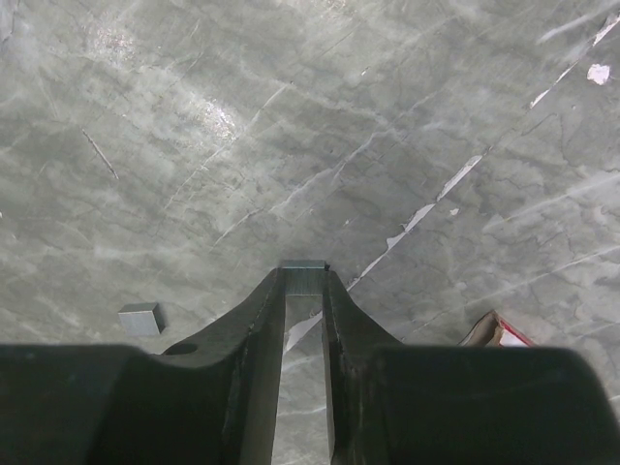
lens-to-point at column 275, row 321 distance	0.11 m
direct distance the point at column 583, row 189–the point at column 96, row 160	0.17 m
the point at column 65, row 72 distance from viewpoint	0.13 m
